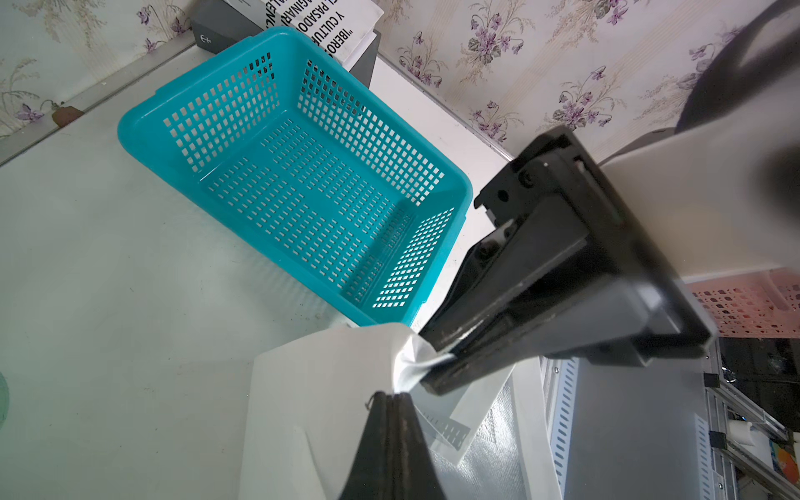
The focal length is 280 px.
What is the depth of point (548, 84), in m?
0.59
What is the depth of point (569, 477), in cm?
44.8
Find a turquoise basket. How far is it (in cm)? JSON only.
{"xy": [265, 134], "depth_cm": 43.4}
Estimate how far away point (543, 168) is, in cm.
11.5
